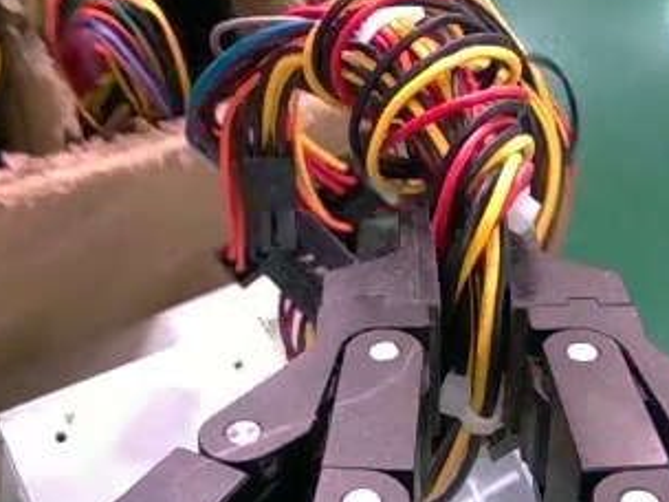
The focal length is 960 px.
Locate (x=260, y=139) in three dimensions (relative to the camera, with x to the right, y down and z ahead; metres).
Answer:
(-0.013, -0.020, 0.169)

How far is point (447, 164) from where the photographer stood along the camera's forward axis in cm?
14.0

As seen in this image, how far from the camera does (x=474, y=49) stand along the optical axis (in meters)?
0.144

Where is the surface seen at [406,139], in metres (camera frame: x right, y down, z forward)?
(0.011, -0.017, 0.145)

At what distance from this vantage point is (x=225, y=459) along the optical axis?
9.7 cm

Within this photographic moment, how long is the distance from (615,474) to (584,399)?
1.3 cm

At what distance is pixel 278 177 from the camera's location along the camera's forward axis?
0.165m

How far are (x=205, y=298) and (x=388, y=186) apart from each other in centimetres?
26.3

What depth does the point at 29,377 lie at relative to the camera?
1.234 ft

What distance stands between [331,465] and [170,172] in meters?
0.212

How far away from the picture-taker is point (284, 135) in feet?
0.539

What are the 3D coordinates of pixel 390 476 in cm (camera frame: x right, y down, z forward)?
(0.6, 2.1, 9.2)

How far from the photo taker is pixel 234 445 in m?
0.099

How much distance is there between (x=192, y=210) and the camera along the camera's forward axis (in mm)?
324

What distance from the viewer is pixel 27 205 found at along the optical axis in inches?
10.65
